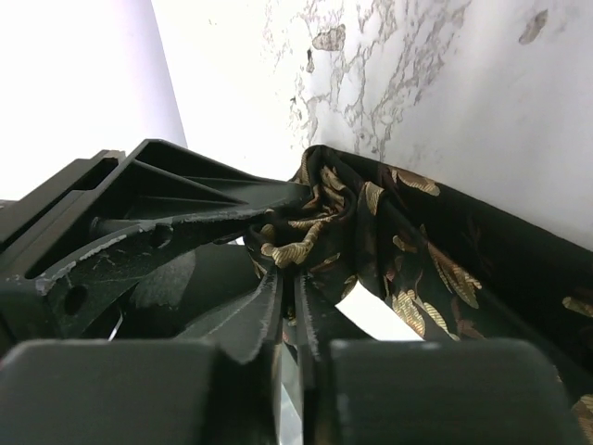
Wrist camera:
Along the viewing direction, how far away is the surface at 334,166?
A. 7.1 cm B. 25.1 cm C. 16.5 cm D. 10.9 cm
C. 16.5 cm
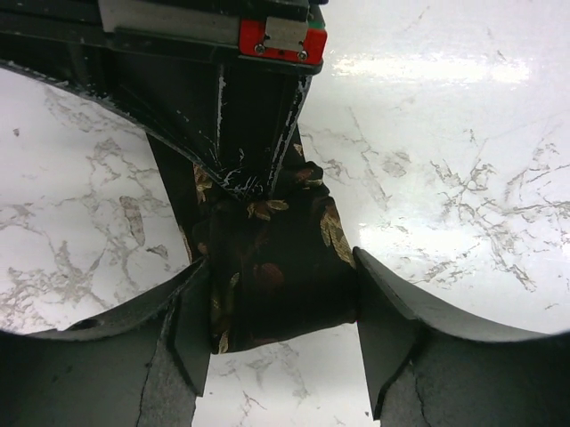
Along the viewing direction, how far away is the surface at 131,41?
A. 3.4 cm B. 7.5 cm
B. 7.5 cm
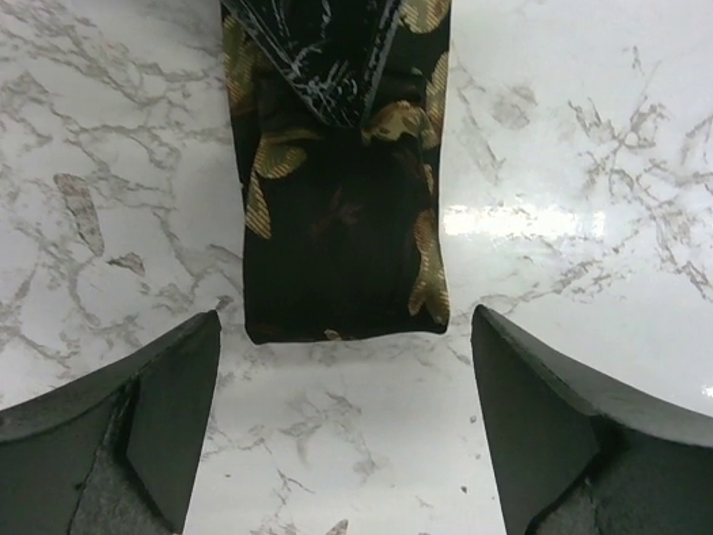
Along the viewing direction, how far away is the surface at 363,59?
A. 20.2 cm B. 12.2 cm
B. 12.2 cm
